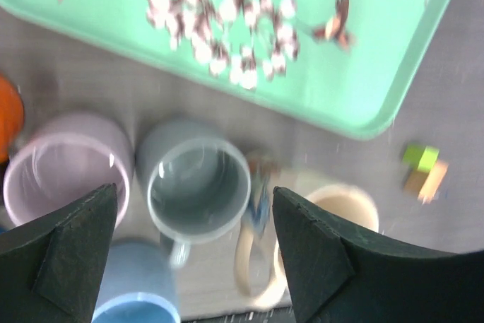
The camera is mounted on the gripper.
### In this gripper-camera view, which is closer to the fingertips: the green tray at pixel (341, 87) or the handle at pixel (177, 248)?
The handle

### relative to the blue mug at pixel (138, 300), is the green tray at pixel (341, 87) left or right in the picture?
Right

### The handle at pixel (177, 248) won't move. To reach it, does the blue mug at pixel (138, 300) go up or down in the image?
Up

